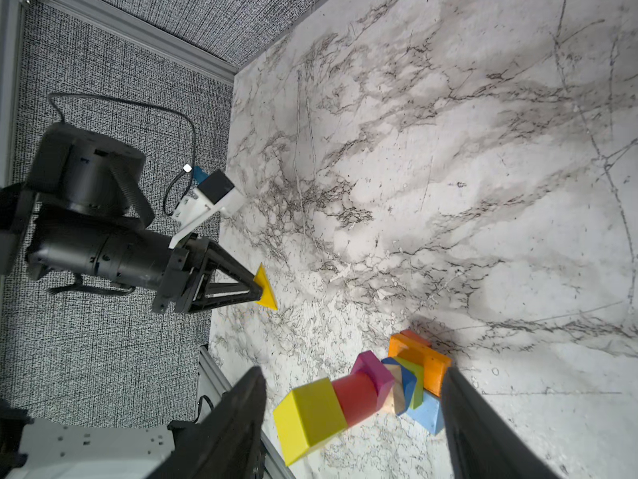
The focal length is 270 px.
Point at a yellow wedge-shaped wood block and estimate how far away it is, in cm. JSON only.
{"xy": [310, 420], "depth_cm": 15.5}
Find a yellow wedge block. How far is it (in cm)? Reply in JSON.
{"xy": [267, 300], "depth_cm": 33.7}
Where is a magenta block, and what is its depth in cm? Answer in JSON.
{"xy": [368, 365], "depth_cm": 20.8}
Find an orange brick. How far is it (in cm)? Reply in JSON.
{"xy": [405, 348], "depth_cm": 25.2}
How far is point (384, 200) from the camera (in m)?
0.319
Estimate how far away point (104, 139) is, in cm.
25.3
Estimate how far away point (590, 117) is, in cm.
18.9
